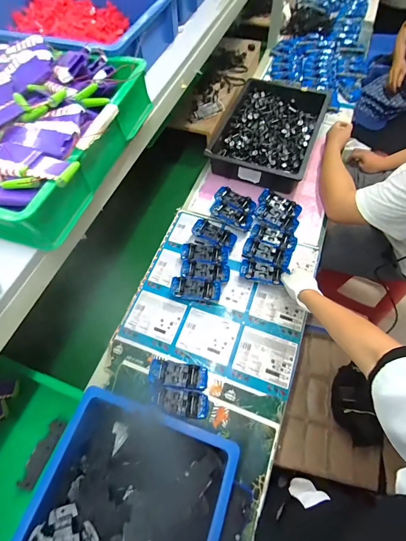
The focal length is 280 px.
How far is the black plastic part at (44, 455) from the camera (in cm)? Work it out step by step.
Edges: (60, 419), (22, 489)
True size ≈ 16.3 cm
Apparent size = √((60 − 22)² + (489 − 419)²) = 80 px
Distance from the camera = focal length × true size ÷ apparent size = 280 × 16.3 ÷ 80 = 57.0 cm
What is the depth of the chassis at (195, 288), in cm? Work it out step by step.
Edges: (170, 286), (220, 294)
True size ≈ 13.3 cm
Apparent size = √((220 − 170)² + (294 − 286)²) = 51 px
Distance from the camera = focal length × true size ÷ apparent size = 280 × 13.3 ÷ 51 = 73.0 cm
